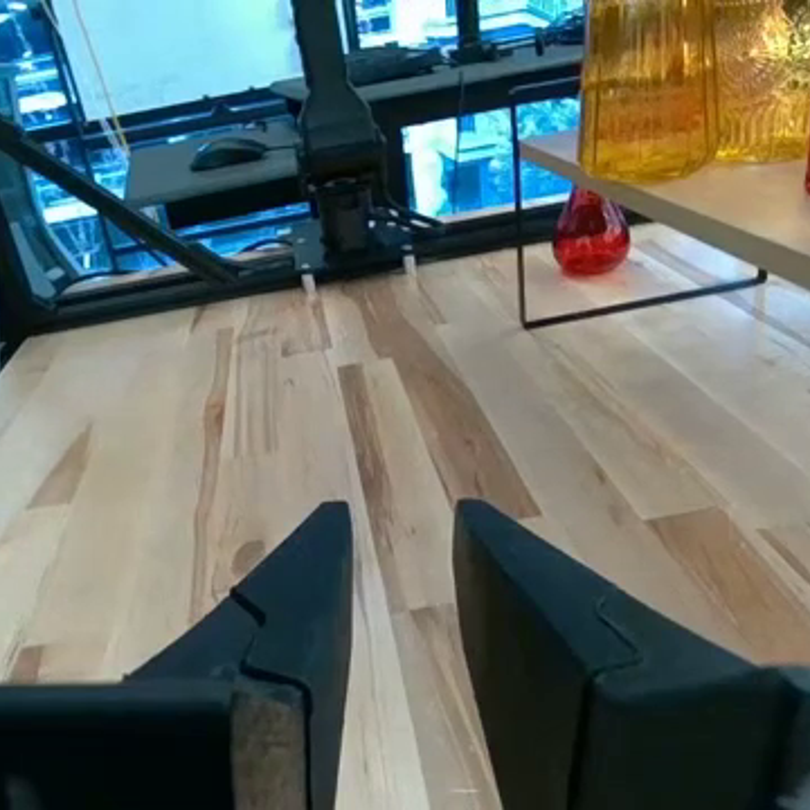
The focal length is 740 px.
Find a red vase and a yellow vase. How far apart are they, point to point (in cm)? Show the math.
Red vase: pixel (592, 232), depth ~ 66.0 cm
Yellow vase: pixel (646, 82), depth ~ 34.2 cm
Difference in the image plane ~ 8.7 cm
Depth difference = 66.0 - 34.2 = 31.8 cm
Distance = sqrt(difference in the image plane**2 + depth difference**2) = sqrt(8.7**2 + 31.8**2) = 33.0 cm
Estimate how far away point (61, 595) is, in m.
0.384
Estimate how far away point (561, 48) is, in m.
1.162
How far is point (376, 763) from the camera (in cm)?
26.8
